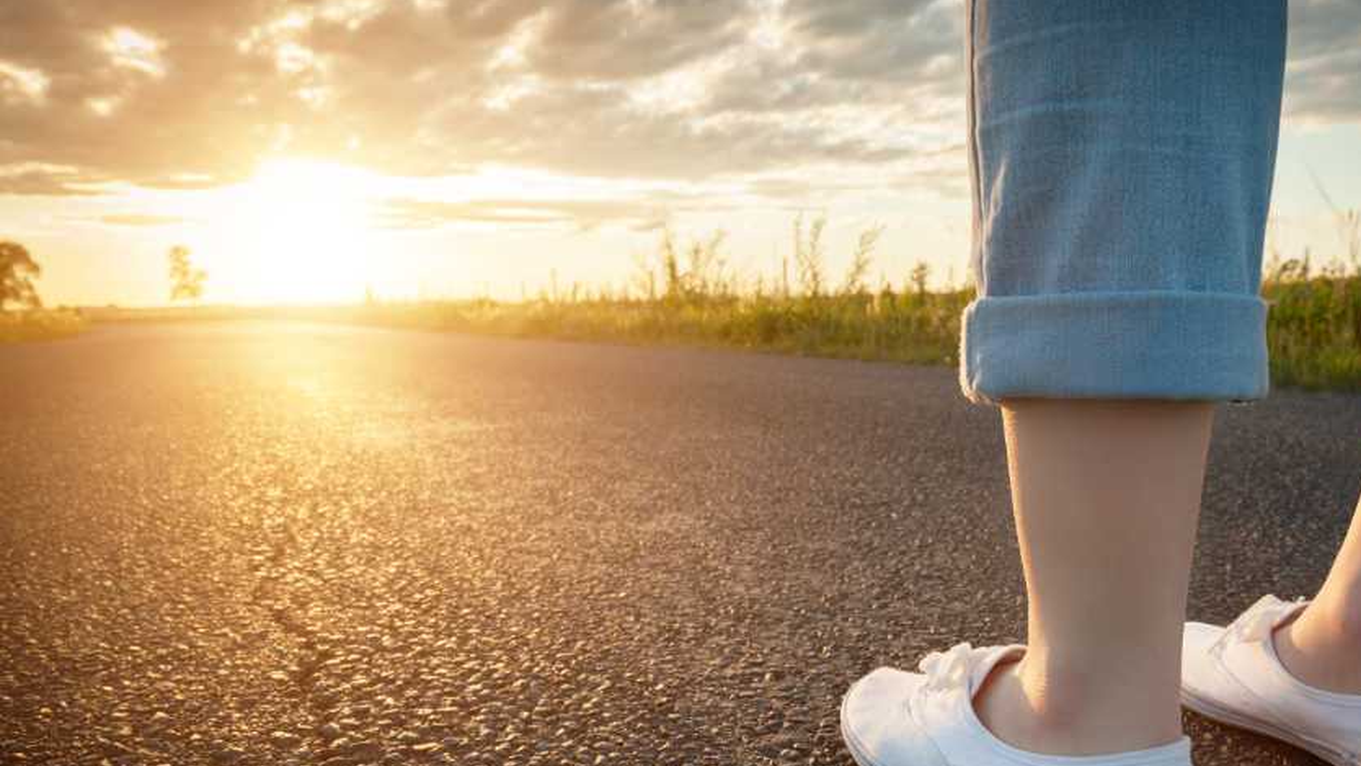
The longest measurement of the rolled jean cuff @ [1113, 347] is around 5.4 inches.
